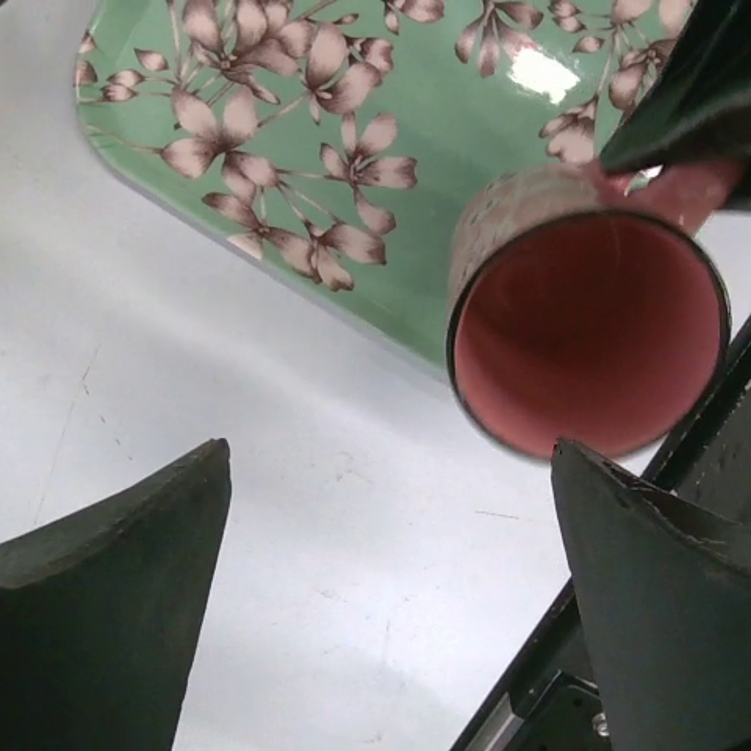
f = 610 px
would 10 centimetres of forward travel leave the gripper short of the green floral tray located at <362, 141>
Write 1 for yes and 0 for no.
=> 1
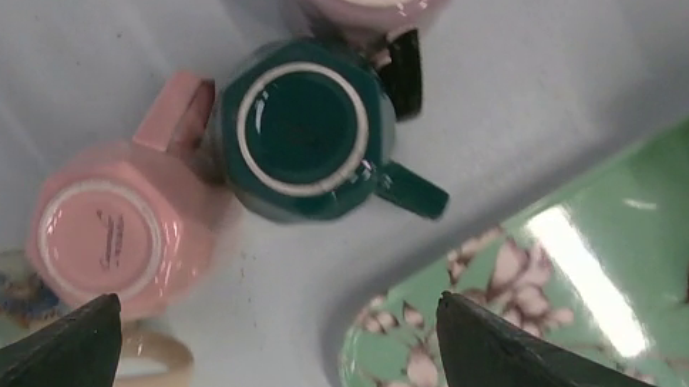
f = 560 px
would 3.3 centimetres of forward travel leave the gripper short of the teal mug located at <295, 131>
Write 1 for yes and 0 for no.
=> 1
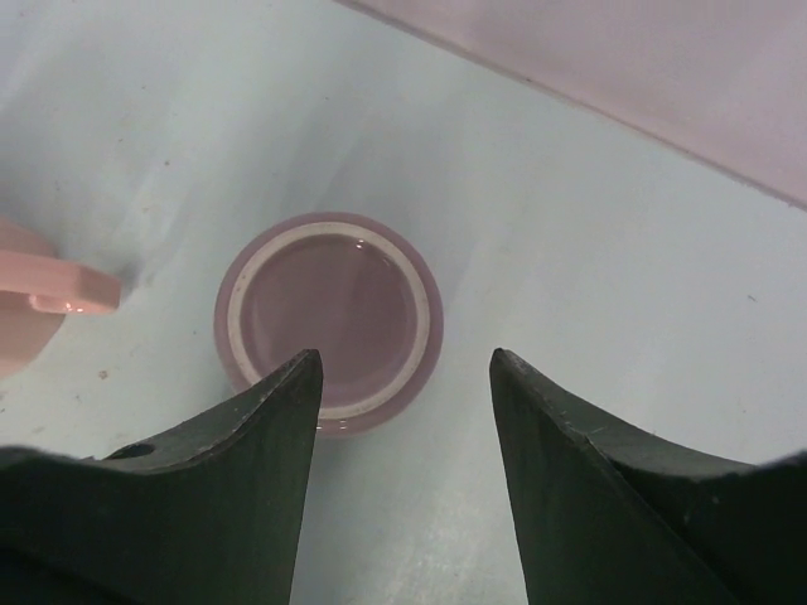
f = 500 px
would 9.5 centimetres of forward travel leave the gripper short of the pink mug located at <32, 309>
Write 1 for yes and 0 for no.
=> 0
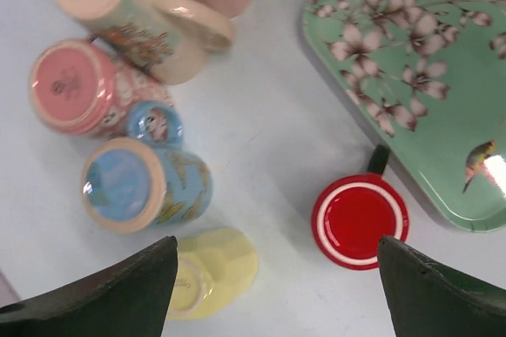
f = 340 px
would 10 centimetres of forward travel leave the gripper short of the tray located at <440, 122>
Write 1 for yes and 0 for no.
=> 1
